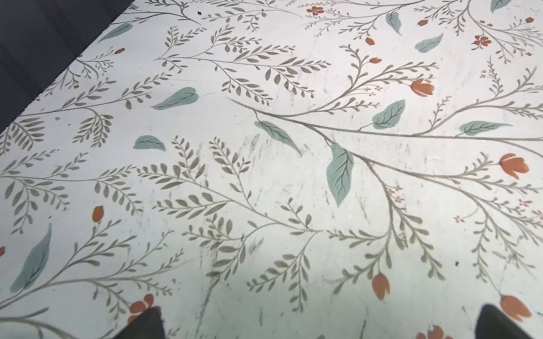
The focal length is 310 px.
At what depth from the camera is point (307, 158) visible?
18.7 centimetres

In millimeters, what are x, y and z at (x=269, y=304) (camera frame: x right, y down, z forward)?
(1, 56, 147)

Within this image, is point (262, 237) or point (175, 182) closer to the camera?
point (262, 237)

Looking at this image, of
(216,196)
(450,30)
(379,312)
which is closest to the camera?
(379,312)

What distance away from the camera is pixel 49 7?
310 mm

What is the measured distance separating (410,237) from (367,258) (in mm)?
24

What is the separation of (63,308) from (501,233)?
0.687ft

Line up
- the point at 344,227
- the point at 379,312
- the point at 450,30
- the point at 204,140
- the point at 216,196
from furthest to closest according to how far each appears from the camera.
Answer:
the point at 450,30 > the point at 204,140 > the point at 216,196 > the point at 344,227 > the point at 379,312

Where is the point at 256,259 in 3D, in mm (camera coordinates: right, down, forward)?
(-6, 41, 160)

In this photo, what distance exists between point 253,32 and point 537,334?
0.262 metres

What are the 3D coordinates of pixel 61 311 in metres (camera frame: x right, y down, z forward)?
(-0.094, 0.060, 0.166)

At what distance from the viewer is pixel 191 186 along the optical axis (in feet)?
0.626

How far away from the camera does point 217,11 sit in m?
0.297

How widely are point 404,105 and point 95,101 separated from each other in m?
0.221

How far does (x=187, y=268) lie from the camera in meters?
0.164

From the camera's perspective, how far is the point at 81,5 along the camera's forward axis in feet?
1.096

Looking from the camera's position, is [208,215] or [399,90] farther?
[399,90]

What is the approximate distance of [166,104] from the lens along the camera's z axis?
235 mm

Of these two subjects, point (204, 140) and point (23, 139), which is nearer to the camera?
point (204, 140)

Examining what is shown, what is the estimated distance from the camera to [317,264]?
152 mm

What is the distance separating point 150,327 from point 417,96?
0.187 meters

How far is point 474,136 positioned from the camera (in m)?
0.173

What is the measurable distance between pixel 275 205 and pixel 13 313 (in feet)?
0.418
